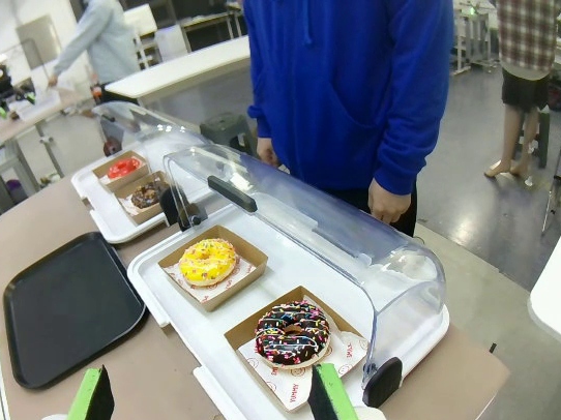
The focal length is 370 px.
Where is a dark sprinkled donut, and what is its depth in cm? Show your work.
Pixel: (292, 335)
Opposite edges: (256, 334), (329, 334)
Span in pixels = 329 - 256 = 73 px
True span ~ 9.0 cm
Depth = focal length * true span / span in pixels = 370 * 9.0 / 73 = 45.6 cm
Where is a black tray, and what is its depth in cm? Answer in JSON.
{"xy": [71, 304], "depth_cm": 64.0}
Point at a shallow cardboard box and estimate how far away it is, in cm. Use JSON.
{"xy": [246, 250], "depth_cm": 59.8}
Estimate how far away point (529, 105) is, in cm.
143.0
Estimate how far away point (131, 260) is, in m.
0.70
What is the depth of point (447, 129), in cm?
246.7
